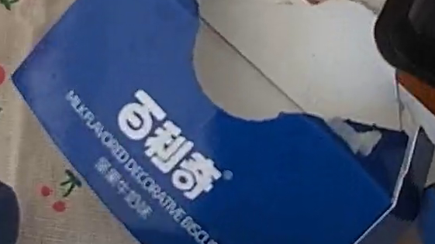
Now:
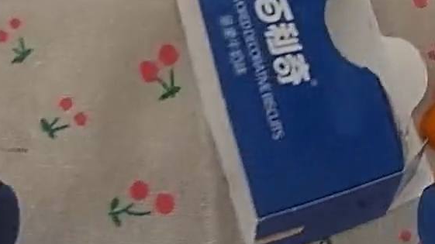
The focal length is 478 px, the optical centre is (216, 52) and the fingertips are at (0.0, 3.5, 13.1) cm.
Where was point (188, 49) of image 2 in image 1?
[12, 71]
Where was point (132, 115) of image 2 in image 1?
out of view
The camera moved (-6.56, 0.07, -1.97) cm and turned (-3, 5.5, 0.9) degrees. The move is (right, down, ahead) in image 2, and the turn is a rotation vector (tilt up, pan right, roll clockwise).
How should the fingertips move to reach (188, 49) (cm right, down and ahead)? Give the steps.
Match in image 1: (12, 71)
Lens distortion: large, but it has little effect on this depth
Corrected for the turn = (12, 71) rotated by (3, -5.5, -0.9) degrees = (-44, 50)
Disparity in x = -44 - 188 = -232 px
Pixels from centre = -44 - 216 = -260 px
Depth = (focal length * move right - pixels from centre * move ahead) / disparity = (478 * (-6.56) - (-260) * (-1.97)) / (-232) = (-3135.68 - 512.2) / (-232) = -3647.88 / (-232) = 15.7 cm
Right of the camera = (x - centre x) * depth / focal length = (188 - 216) * 15.7 / 478 = -0.9 cm
Down from the camera = (y - centre y) * depth / focal length = (49 - 52) * 15.7 / 478 = -0.1 cm
Offset = (right, down, depth) - fingertips = (-0.9, -0.1, 15.7) - (0.0, 3.5, 13.1) = (-0.9, -3.6, 2.6) cm
Between the fingers? no
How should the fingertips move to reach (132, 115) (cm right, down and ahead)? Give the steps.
Match in image 1: out of view, so can't triangulate
Depth by eye ~ 13.8 cm
Right of the camera = (x - centre x) * depth / focal length = (132 - 216) * 13.8 / 478 = -2.4 cm
Down from the camera = (y - centre y) * depth / focal length = (115 - 52) * 13.8 / 478 = 1.8 cm
Offset = (right, down, depth) - fingertips = (-2.4, 1.8, 13.8) - (0.0, 3.5, 13.1) = (-2.4, -1.7, 0.7) cm
Between the fingers? maybe
